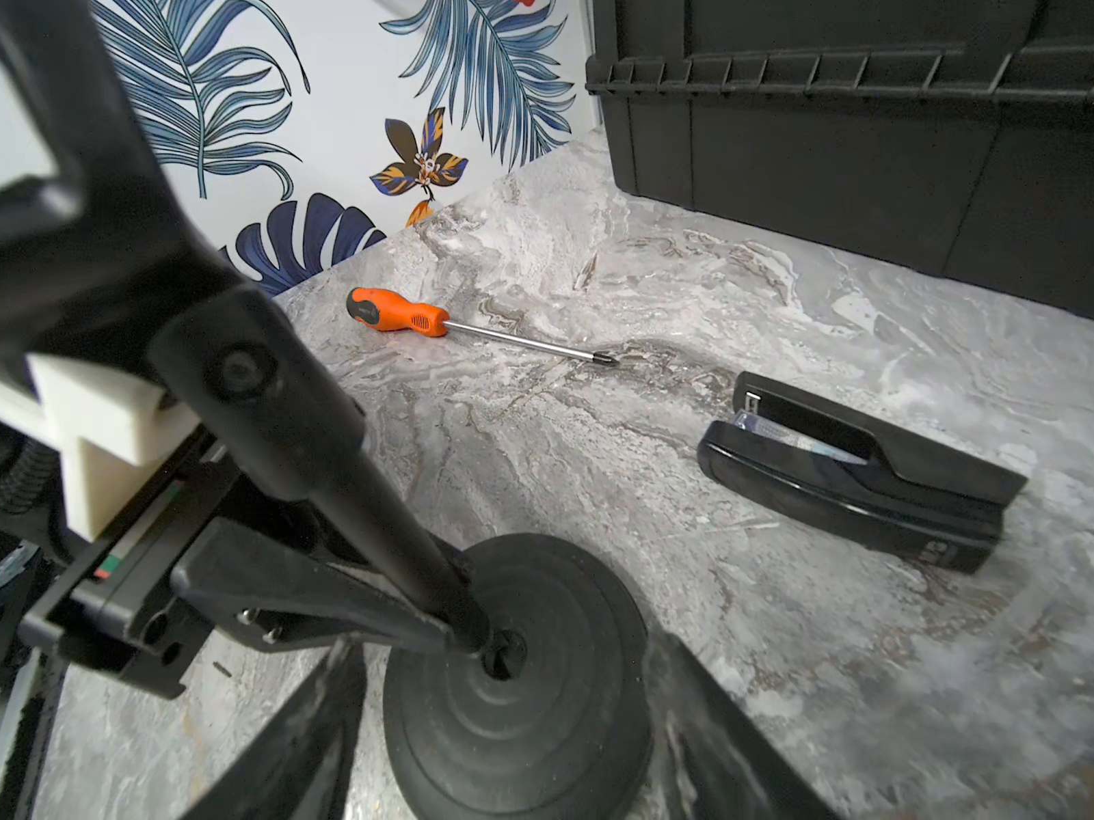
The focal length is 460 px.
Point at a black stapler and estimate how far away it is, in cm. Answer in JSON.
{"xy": [865, 480], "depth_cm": 18.0}
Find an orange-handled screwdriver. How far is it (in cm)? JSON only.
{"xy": [381, 309], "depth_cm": 39.7}
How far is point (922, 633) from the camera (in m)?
0.164
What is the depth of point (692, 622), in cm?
18.6
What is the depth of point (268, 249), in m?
0.591
